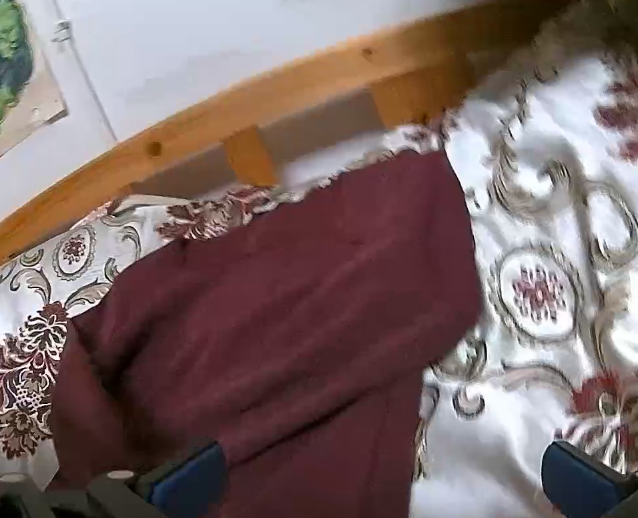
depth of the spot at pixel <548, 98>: 377 mm
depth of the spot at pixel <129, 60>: 620 mm
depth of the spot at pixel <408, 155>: 474 mm
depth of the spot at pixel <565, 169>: 330 mm
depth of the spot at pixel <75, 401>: 424 mm
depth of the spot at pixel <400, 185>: 448 mm
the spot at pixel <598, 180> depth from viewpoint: 301 mm
